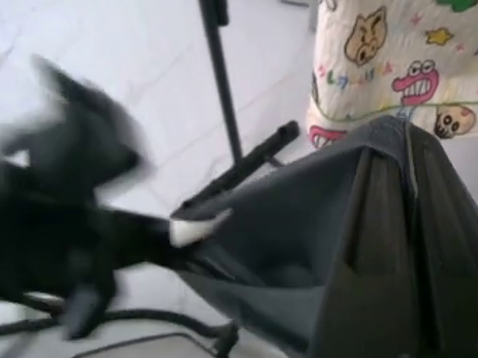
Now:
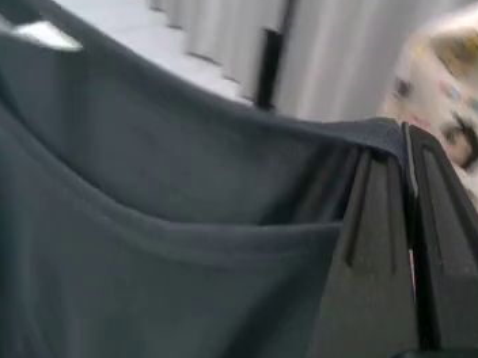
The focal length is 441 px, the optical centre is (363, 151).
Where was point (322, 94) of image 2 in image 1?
out of view
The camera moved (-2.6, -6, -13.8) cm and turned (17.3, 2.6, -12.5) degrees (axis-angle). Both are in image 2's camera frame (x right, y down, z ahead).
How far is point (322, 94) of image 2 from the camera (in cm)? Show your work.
In image 1: out of view, so can't triangulate
Depth by eye ≈ 164.4 cm
